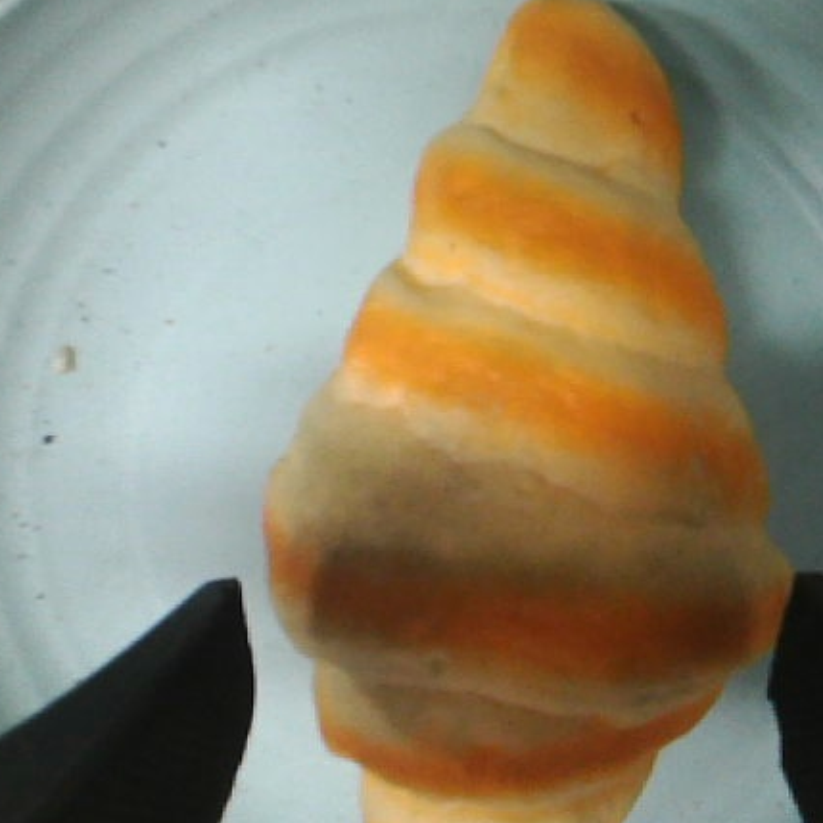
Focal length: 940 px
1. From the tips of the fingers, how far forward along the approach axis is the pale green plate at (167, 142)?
6.4 centimeters
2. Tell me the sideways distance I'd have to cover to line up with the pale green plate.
left 6.0 centimeters
